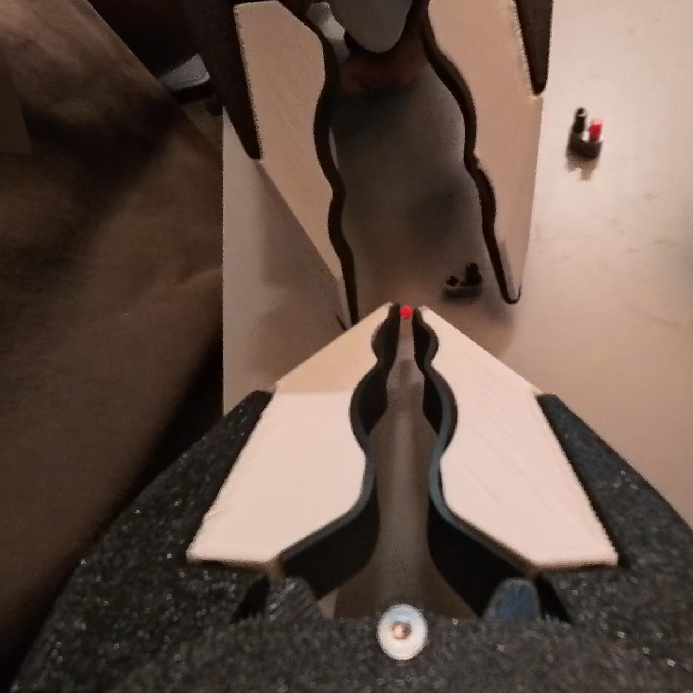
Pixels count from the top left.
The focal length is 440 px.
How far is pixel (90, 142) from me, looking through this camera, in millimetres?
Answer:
Close to 233 millimetres.
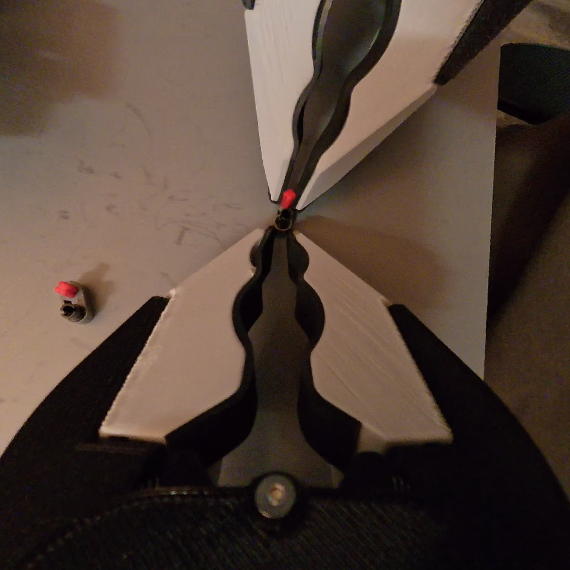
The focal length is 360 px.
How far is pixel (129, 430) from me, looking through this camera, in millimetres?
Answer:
Close to 66 millimetres.
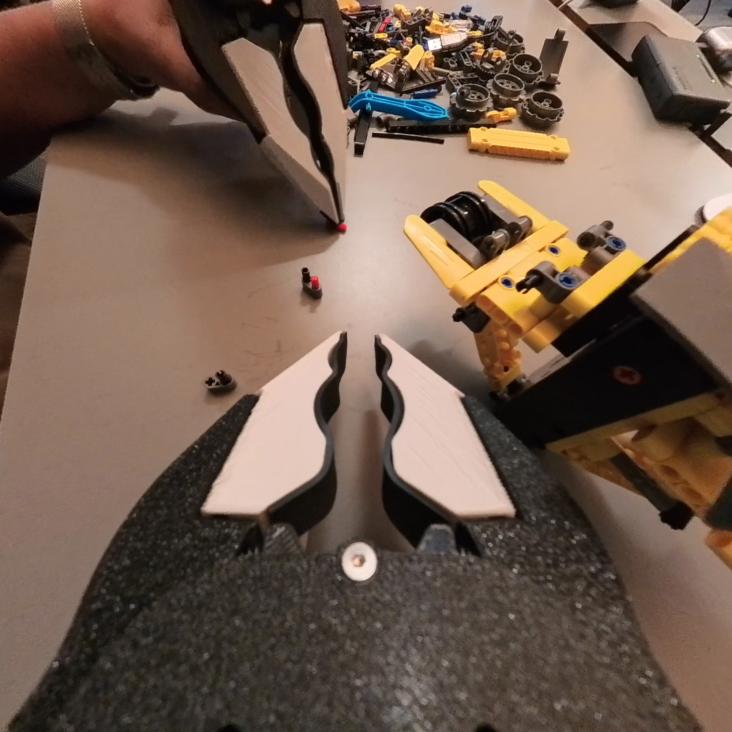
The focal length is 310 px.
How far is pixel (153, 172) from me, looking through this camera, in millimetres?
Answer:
Close to 238 millimetres.
